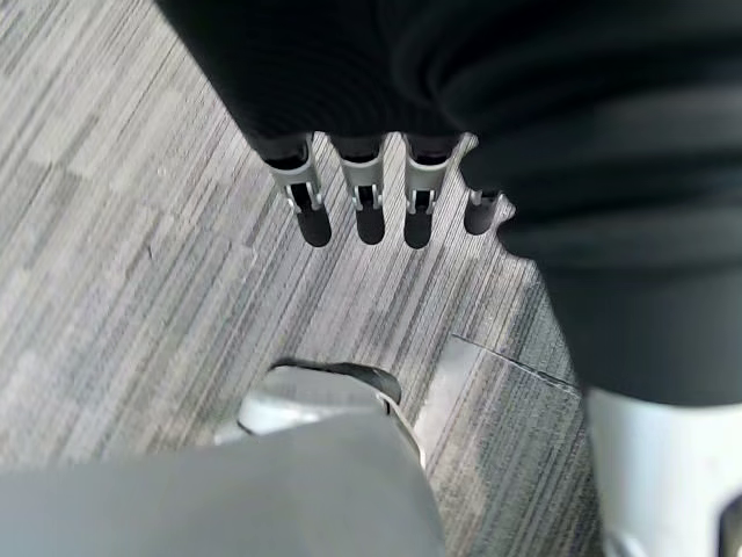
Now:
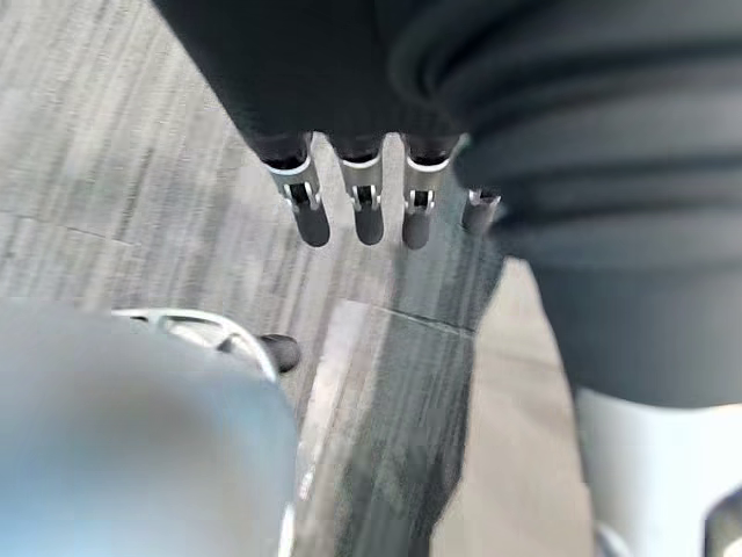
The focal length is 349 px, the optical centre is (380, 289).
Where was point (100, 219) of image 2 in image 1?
[232, 223]
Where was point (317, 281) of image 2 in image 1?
[432, 315]
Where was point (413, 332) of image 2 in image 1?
[533, 390]
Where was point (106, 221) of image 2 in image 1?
[237, 225]
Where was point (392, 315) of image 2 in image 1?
[510, 365]
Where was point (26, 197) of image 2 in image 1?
[171, 195]
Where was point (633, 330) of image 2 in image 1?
on the gripper
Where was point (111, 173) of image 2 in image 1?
[250, 180]
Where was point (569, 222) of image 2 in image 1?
on the gripper
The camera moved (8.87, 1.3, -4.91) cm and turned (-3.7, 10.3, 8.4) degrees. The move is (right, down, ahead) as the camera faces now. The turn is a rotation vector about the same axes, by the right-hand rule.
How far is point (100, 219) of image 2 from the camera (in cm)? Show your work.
In image 1: (232, 223)
Lens distortion: small
Without the rotation = (232, 223) rotated by (3.7, -10.3, -8.4) degrees = (137, 221)
Shift in x = 137 - 100 = 37 px
Pixels from centre = 137 - 380 = -243 px
Depth = (focal length · move right - pixels from centre · move ahead) / shift = (349 · 8.87 - (-243) · (-4.91)) / 37 = (3095.63 - 1193.13) / 37 = 1902.5 / 37 = 51.4 cm
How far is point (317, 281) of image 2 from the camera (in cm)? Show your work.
In image 1: (432, 315)
Lens distortion: small
Without the rotation = (432, 315) rotated by (3.7, -10.3, -8.4) degrees = (371, 289)
Shift in x = 371 - 317 = 54 px
Pixels from centre = 371 - 380 = -9 px
Depth = (focal length · move right - pixels from centre · move ahead) / shift = (349 · 8.87 - (-9) · (-4.91)) / 54 = (3095.63 - 44.19) / 54 = 3051.44 / 54 = 56.5 cm
